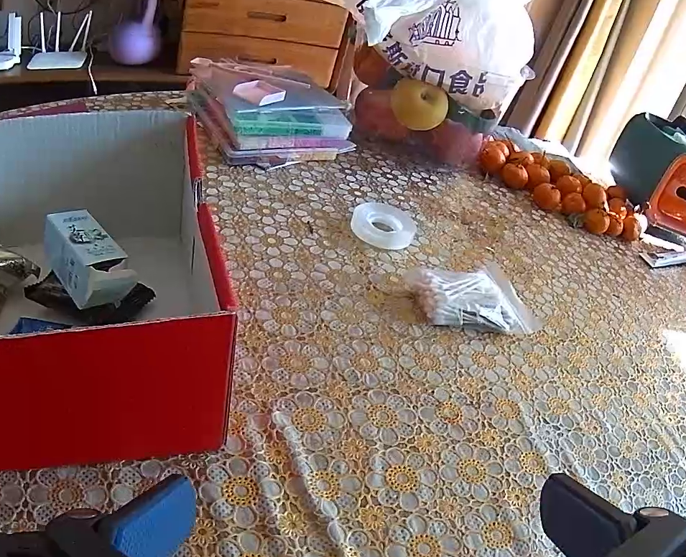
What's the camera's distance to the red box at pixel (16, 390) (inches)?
7.9 inches
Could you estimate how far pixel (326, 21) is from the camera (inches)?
61.5 inches
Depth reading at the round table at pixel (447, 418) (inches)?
13.6 inches
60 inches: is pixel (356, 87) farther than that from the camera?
no
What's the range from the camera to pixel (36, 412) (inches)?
8.5 inches
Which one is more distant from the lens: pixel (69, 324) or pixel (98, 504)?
pixel (69, 324)
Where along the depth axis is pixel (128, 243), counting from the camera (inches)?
15.9 inches
